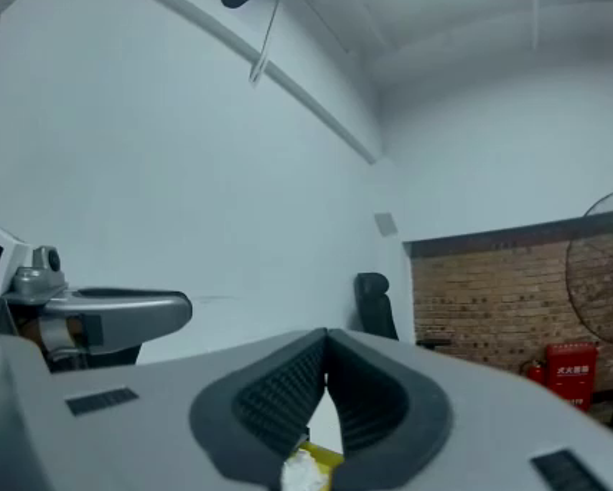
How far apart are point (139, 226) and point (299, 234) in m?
0.658

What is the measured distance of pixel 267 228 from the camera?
895mm

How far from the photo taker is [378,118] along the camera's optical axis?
6.198 feet

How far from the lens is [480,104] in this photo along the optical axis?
49.79 inches

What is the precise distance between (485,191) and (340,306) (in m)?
1.361

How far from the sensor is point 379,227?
5.650 ft

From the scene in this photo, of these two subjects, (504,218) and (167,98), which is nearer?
(167,98)

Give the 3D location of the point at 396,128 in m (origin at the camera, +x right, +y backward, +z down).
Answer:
(0.872, -1.802, -1.137)

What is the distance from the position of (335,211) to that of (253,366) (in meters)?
1.234

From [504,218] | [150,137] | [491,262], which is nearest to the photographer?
[150,137]

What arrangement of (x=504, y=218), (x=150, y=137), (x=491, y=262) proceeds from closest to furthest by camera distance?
(x=150, y=137), (x=504, y=218), (x=491, y=262)

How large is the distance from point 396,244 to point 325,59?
5.100 ft

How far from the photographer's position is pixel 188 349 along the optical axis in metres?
0.627

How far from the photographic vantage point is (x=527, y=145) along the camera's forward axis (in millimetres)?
1028

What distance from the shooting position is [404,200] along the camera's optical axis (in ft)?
5.618

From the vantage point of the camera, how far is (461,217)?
1.394 m

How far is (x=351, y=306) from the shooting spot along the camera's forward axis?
4.349ft

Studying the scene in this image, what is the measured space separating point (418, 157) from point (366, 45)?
3.966 feet

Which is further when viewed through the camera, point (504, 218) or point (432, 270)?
point (432, 270)

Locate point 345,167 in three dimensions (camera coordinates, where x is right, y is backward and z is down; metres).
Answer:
(0.262, -1.402, -0.537)

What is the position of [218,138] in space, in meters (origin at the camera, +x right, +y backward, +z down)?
(-0.340, -0.738, -0.395)

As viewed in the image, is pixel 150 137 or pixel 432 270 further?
pixel 432 270

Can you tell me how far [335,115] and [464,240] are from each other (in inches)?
54.60
